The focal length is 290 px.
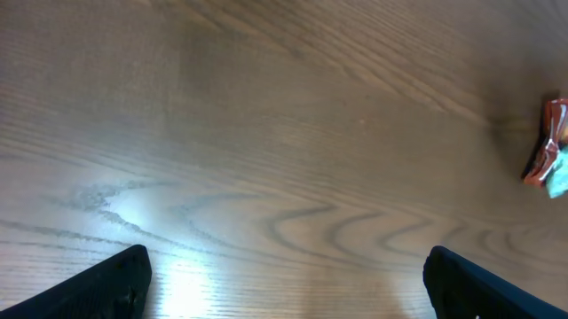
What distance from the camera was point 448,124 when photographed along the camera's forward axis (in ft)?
1.552

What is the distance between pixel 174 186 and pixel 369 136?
0.903 feet

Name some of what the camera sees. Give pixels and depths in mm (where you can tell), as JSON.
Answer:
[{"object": "red wrapper", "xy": [541, 151], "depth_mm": 541}, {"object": "pale green wrapper", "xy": [560, 181]}]

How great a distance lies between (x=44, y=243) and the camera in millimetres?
299

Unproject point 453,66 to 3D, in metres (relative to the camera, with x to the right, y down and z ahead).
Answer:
(0.269, -0.153, 0.461)

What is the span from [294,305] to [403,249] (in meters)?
0.201

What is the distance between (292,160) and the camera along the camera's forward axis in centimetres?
38.5

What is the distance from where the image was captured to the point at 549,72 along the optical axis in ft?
1.794

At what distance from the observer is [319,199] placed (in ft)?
1.335

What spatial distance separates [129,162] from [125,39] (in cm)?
13.1

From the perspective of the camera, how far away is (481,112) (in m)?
0.496

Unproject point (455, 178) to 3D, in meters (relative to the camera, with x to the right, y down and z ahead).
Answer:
(0.293, 0.031, 0.494)

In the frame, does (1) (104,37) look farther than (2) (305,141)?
No

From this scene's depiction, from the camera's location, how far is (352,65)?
39.7 cm

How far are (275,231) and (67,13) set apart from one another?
1.089ft

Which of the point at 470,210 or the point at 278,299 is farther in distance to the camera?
the point at 470,210

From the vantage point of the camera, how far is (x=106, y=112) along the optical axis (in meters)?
0.303

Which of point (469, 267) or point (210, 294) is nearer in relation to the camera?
point (469, 267)
